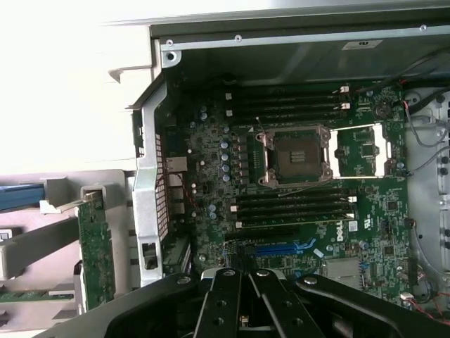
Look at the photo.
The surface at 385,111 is 0.022 m above the work surface.
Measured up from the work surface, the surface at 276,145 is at 0.020 m.
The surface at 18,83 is 0.000 m above the work surface.
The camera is 0.369 m above the work surface.
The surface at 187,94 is 0.021 m above the work surface.
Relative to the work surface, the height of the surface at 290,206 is 0.019 m.
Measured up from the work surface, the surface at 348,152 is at 0.017 m.
